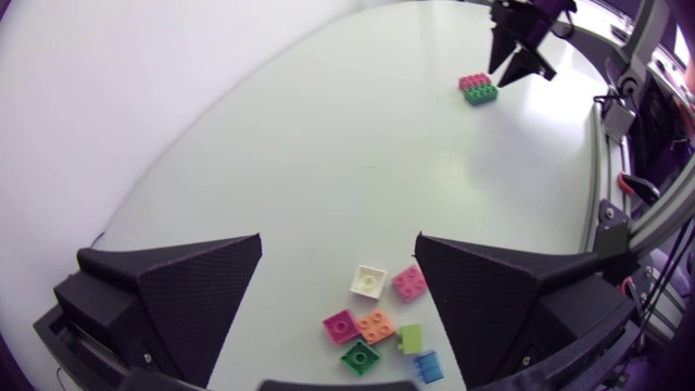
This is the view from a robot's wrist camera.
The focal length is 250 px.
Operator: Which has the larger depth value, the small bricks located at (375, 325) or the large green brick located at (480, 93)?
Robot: large green brick
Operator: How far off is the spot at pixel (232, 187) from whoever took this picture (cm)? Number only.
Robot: 41.9
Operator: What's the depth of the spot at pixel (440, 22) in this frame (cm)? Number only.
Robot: 61.4
